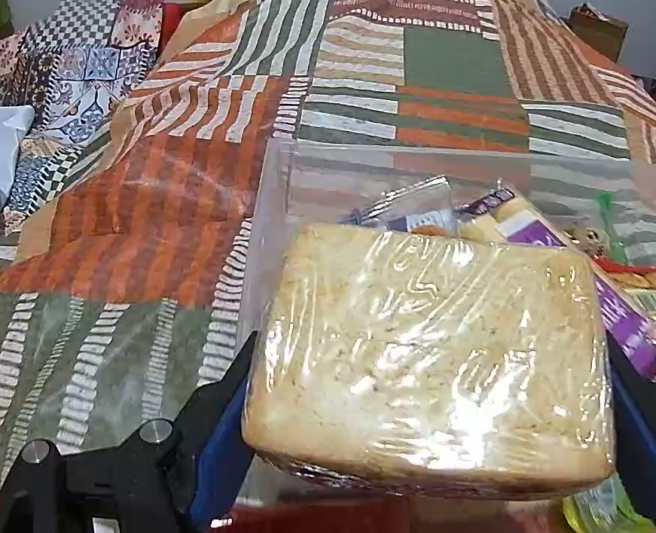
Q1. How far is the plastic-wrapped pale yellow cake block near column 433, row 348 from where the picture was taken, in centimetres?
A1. 8.7cm

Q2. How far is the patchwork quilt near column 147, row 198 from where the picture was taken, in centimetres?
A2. 31.9cm

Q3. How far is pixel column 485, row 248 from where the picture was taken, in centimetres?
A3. 9.6cm

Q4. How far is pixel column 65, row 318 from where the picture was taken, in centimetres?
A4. 23.4cm

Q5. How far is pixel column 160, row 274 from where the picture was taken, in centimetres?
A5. 26.0cm

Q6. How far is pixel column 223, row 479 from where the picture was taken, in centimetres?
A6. 8.2cm

